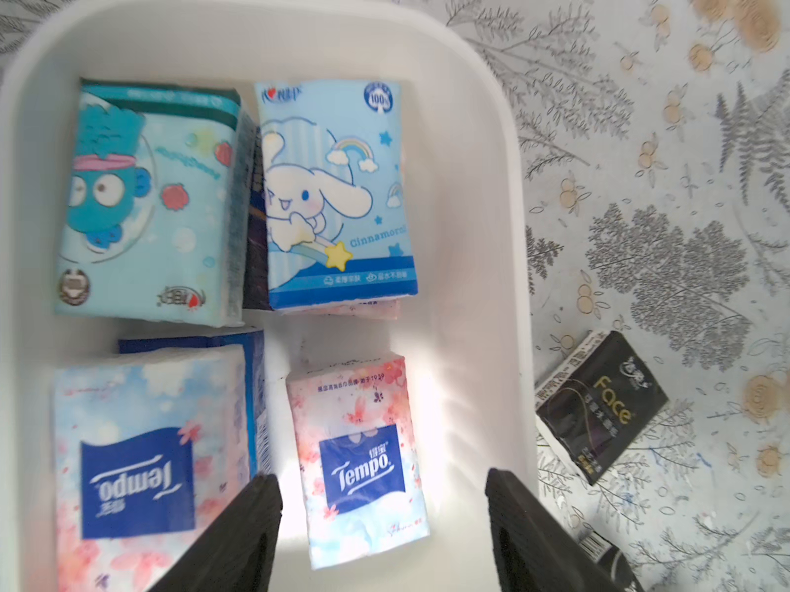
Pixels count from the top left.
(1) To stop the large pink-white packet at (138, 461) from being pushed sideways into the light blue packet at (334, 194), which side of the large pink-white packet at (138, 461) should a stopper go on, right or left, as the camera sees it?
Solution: right
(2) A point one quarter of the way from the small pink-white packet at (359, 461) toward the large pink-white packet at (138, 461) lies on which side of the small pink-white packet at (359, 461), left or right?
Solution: left
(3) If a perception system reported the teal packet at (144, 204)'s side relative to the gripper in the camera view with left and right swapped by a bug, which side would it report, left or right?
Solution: right
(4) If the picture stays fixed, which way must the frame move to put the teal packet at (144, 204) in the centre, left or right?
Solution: left
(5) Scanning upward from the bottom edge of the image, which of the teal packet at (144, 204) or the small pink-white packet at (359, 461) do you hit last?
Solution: the teal packet
